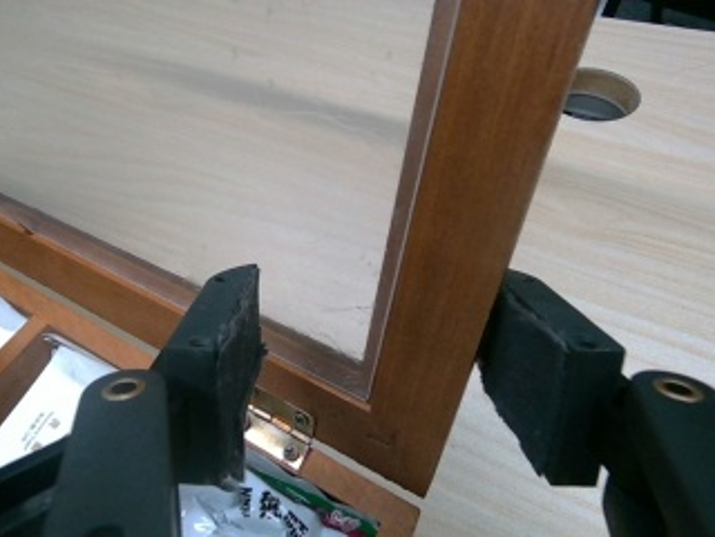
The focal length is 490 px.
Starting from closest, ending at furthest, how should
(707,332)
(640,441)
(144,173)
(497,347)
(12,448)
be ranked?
1. (640,441)
2. (497,347)
3. (12,448)
4. (707,332)
5. (144,173)

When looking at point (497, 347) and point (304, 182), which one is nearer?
point (497, 347)

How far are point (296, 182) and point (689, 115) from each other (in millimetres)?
209

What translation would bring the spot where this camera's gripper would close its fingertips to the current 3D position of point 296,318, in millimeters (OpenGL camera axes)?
(-28, -15, -93)

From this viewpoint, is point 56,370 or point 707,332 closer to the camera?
point 56,370

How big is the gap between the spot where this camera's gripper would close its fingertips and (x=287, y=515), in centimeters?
5.9

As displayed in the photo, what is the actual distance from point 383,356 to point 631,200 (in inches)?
7.58

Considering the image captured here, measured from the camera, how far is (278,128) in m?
0.279

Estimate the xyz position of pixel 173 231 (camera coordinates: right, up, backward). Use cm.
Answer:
(-9.3, 1.9, -23.8)

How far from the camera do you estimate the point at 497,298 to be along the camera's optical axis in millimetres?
88

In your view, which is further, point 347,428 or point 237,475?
point 347,428

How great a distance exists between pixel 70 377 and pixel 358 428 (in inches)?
4.02

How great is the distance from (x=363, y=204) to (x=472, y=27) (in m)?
0.176

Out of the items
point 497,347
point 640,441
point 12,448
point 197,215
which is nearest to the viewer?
point 640,441

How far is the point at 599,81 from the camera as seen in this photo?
28.9 cm

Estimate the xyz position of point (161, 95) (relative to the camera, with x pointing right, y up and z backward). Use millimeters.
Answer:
(-127, 113, -306)

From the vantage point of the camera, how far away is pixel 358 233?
0.231 metres

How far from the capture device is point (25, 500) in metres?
0.059

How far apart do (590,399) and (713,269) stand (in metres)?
0.178

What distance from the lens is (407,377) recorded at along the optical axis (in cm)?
9.2

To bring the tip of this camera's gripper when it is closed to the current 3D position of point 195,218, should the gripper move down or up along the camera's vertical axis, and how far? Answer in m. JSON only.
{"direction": "up", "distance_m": 0.032}

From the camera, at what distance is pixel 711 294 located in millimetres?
203

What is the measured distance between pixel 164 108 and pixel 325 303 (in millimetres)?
182

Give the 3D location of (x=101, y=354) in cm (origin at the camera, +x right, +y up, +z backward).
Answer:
(-7.8, -2.6, -14.2)

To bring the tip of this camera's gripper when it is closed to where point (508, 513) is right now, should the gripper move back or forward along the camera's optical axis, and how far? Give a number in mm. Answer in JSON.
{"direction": "forward", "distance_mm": 48}

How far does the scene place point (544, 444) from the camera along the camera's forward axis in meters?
0.077

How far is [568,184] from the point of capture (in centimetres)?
24.2
